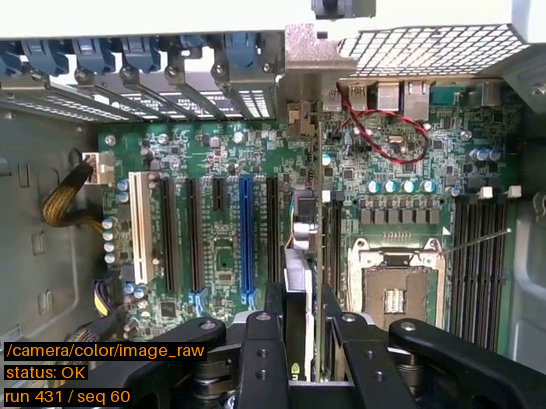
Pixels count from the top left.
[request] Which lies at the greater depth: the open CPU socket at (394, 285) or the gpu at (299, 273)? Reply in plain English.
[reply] It's the open CPU socket.
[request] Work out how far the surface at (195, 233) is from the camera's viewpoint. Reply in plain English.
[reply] The depth is 25.5 cm.
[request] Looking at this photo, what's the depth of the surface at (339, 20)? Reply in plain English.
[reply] Its depth is about 10.2 cm.
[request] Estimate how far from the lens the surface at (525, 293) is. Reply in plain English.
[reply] Close to 24.6 cm.
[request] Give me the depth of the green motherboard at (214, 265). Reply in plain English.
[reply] Roughly 26.7 cm.
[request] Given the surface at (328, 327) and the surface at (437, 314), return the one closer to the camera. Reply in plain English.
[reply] The closer one is the surface at (328, 327).
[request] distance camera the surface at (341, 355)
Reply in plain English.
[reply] 9.2 cm from the camera.
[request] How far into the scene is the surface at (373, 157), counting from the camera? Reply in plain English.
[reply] 25.3 cm or so.
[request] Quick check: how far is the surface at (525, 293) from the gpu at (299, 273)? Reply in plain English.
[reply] Straight line: 20.9 cm.
